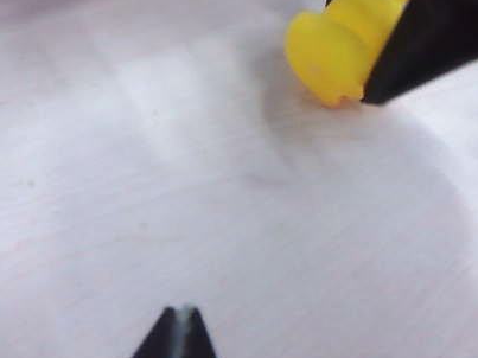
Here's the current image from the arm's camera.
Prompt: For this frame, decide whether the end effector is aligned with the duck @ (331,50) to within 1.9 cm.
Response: no

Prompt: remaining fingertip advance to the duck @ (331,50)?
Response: 12.2 cm

